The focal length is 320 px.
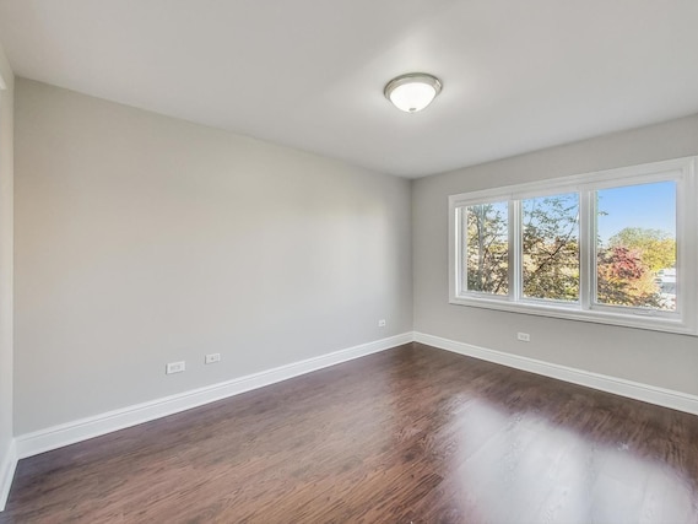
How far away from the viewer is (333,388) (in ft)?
11.1

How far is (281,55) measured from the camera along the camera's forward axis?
6.58 ft

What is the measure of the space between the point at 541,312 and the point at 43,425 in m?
4.61

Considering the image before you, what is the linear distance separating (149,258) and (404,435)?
2535mm

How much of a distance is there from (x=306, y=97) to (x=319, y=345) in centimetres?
272

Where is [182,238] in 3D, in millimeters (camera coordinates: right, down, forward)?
(-1485, -208, 2965)

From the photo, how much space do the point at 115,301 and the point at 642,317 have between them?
4.68m

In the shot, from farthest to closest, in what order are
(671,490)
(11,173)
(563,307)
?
(563,307) → (11,173) → (671,490)

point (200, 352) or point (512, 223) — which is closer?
point (200, 352)

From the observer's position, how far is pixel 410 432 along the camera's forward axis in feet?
8.27

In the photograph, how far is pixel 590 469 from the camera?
203 cm

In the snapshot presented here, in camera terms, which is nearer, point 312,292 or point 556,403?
point 556,403

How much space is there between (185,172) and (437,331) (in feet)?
12.6

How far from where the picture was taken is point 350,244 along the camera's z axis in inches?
170

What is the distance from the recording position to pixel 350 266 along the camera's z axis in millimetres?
4312

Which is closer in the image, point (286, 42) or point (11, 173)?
point (286, 42)

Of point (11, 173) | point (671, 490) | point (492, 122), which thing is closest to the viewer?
point (671, 490)

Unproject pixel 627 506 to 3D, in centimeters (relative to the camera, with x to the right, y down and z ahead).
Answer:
(156, 136, 173)

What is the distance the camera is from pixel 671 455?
2121 millimetres

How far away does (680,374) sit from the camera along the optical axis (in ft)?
9.01

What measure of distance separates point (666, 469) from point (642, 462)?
0.39 feet

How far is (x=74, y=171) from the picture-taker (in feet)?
8.18

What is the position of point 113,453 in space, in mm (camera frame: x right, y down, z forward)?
(-1652, 1350, 2354)
